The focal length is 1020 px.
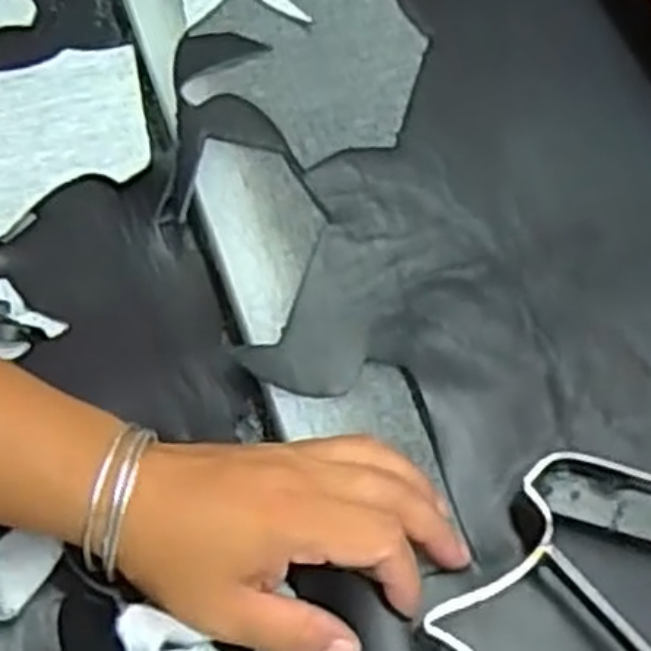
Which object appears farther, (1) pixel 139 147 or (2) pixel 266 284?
(1) pixel 139 147

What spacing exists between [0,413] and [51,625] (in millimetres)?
110

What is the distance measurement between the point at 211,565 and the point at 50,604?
3.75 inches

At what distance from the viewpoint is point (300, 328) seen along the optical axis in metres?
0.49

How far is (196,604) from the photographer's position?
0.40 meters

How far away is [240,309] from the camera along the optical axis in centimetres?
49.9

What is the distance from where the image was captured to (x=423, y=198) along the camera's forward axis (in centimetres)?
52.3

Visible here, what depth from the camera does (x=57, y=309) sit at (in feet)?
1.68

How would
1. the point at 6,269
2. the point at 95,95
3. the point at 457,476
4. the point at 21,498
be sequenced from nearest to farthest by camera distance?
the point at 21,498 → the point at 457,476 → the point at 6,269 → the point at 95,95

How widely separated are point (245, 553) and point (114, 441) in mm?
71

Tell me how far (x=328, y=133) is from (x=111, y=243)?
0.13 m

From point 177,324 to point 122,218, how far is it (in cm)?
7.0

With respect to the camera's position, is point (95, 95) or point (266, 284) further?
point (95, 95)

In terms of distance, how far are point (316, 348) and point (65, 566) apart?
151 mm

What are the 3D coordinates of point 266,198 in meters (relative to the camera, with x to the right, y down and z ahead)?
(-0.030, -0.065, 0.520)

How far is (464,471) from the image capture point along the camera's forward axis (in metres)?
0.46

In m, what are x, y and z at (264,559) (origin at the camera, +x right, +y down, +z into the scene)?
(-0.024, 0.091, 0.398)

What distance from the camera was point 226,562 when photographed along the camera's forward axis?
0.40m

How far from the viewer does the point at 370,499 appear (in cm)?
41.7

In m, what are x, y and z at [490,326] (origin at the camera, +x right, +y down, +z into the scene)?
(0.078, 0.001, 0.490)

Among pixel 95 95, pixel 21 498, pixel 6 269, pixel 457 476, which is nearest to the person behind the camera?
pixel 21 498

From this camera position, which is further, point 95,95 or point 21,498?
point 95,95

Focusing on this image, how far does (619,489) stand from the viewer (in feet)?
1.45
